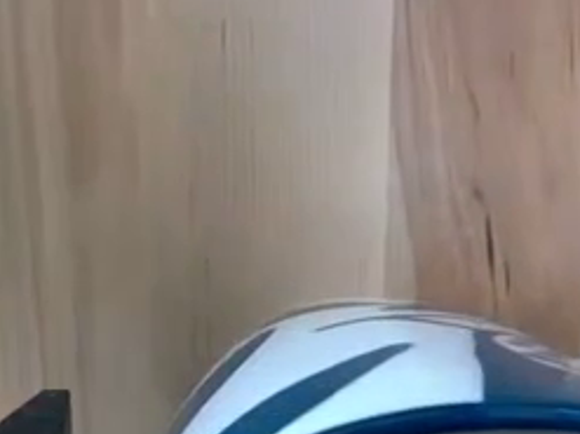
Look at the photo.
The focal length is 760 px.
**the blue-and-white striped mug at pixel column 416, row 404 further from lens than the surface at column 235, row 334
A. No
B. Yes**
A.

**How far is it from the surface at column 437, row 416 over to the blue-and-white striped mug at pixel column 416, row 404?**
0.1 inches

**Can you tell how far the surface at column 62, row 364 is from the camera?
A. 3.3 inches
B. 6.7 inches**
B.

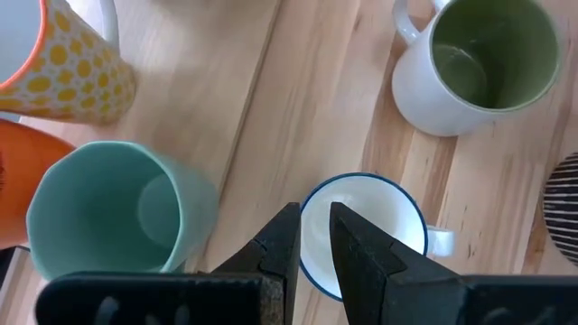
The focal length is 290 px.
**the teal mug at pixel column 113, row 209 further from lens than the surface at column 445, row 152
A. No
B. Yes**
A.

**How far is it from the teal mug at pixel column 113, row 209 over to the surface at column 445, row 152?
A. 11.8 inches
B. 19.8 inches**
A.

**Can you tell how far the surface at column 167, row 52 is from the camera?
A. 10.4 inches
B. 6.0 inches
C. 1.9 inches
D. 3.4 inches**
A.

